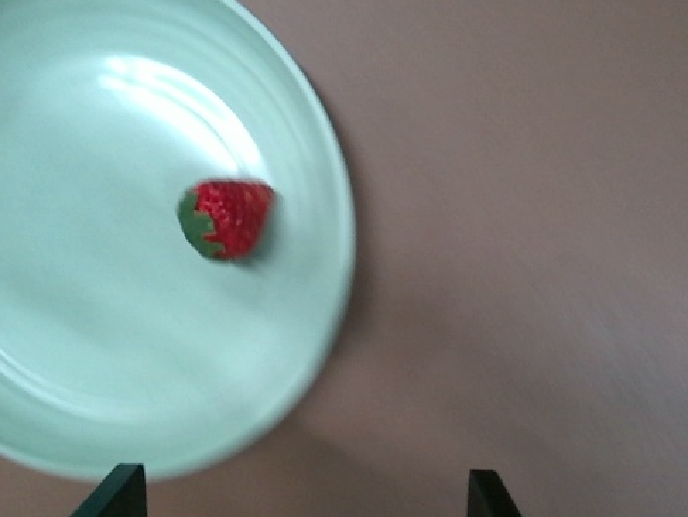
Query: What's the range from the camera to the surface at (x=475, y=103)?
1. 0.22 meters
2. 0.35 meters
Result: 1
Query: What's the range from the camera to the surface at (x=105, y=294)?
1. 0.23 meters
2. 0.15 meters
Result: 1
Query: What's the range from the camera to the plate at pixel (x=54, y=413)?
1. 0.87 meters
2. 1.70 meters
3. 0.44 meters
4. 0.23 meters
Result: 4
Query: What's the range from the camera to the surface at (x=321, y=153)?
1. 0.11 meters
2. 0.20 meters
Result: 2
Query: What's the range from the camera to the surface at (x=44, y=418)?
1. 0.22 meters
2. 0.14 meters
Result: 1
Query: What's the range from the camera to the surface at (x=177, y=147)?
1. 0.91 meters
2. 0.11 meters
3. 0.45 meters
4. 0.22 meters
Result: 4
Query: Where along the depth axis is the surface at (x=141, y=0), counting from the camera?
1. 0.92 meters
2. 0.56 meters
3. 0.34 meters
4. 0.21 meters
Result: 4
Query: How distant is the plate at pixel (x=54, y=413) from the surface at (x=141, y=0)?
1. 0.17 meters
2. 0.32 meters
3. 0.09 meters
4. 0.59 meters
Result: 1
